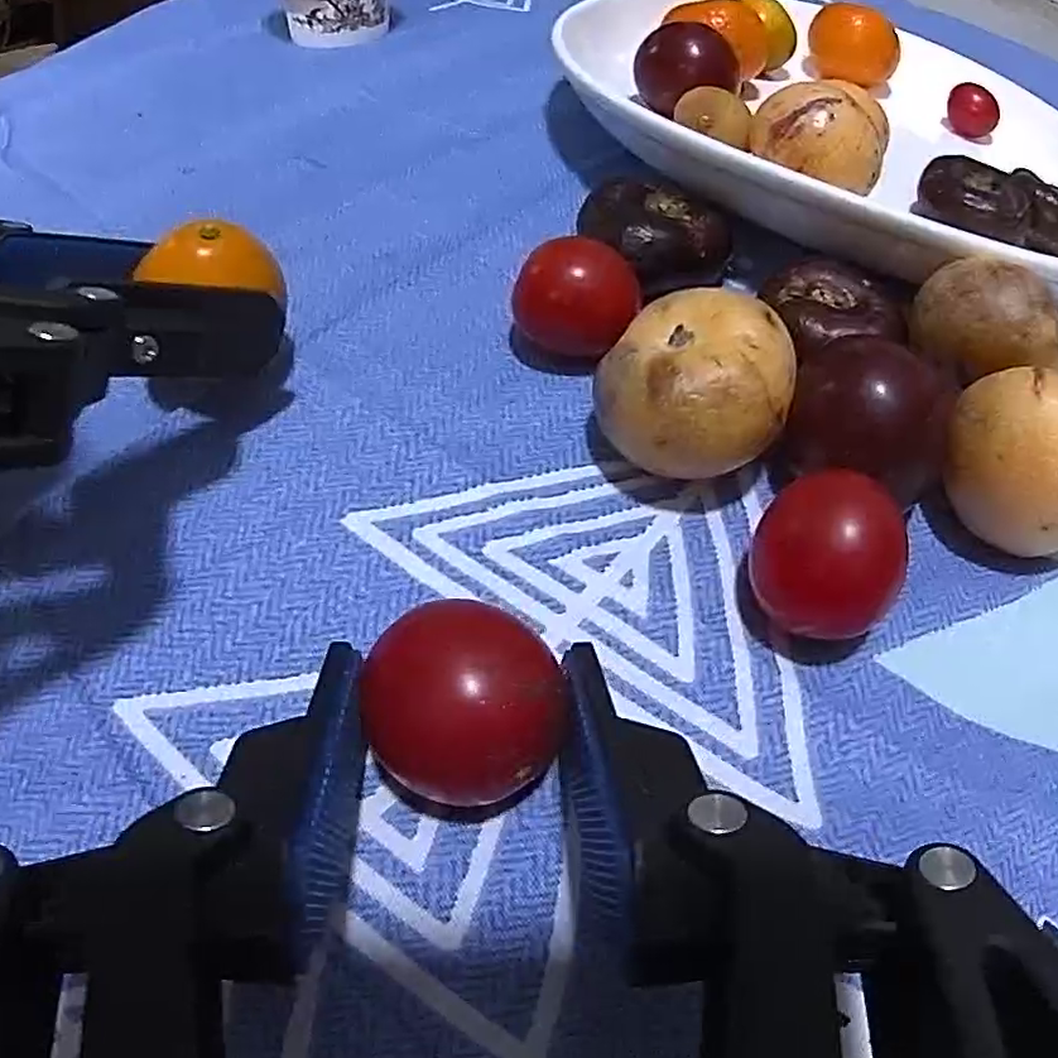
* **the red tomato at pixel 462,693 breadth:** 0.031 m.
* **proximity winner the red tomato at pixel 462,693 vs the white plate at pixel 596,38:** The red tomato.
